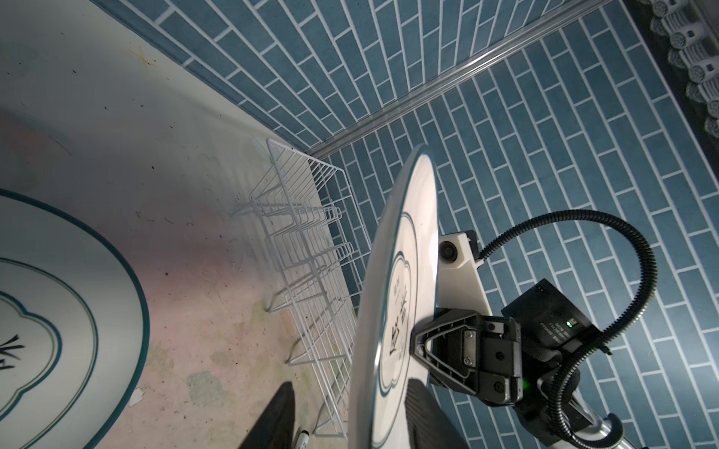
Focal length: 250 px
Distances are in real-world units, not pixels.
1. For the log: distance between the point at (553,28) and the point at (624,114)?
approx. 0.253 meters
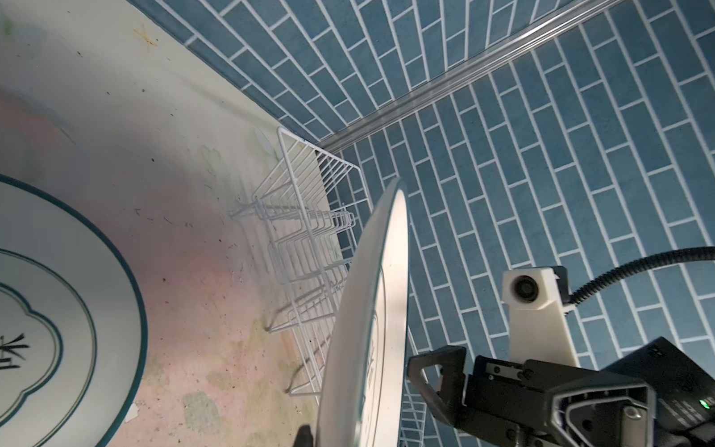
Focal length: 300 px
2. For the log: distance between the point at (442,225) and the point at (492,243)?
approx. 0.111 meters
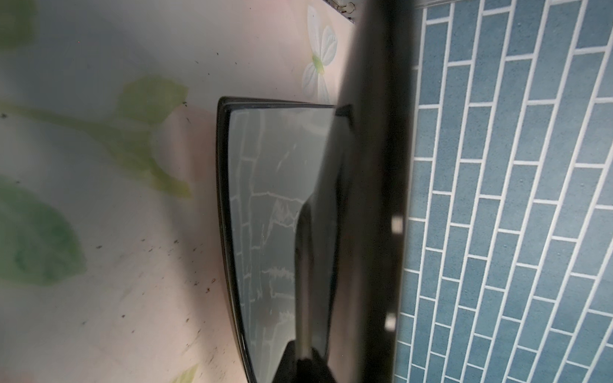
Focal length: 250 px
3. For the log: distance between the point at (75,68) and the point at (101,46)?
approx. 0.014 meters
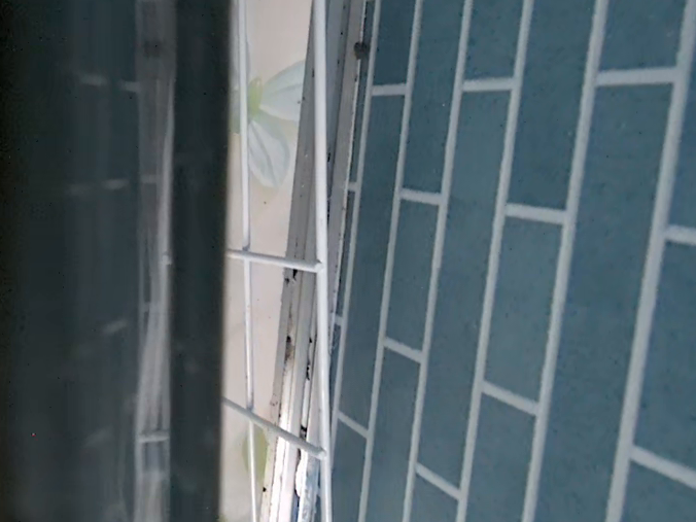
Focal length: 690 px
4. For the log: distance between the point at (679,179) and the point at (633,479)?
approx. 0.126 meters
